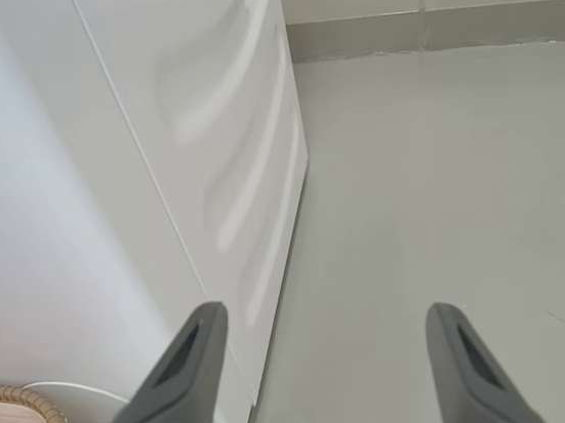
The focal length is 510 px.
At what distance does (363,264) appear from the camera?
0.574 meters

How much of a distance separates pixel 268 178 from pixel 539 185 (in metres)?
0.351

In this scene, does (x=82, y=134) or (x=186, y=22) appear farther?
(x=186, y=22)

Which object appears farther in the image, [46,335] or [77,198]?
[46,335]

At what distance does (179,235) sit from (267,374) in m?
0.231

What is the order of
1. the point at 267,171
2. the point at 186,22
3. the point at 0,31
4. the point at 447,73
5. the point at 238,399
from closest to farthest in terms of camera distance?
the point at 0,31 → the point at 186,22 → the point at 238,399 → the point at 267,171 → the point at 447,73

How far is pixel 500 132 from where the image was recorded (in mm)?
709

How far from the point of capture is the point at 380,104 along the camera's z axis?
0.815 metres

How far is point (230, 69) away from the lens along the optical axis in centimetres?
41.6

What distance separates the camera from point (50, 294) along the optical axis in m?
0.287

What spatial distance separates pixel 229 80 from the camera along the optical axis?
1.344 feet

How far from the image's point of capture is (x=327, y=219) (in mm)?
640

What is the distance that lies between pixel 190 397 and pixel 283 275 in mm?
504

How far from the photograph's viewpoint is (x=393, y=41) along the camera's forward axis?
36.14 inches

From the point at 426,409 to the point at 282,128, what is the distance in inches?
13.08

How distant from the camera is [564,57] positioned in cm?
82.3

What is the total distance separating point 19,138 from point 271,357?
0.355 meters

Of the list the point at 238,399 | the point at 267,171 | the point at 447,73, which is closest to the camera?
the point at 238,399

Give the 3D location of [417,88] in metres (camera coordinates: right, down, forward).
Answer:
(0.224, -0.203, 0.829)

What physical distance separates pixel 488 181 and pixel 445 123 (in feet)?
0.477

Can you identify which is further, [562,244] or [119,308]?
[562,244]

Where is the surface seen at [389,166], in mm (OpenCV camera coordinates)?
(149, -63, 697)

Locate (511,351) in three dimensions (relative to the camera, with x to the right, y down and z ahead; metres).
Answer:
(0.214, 0.131, 0.456)
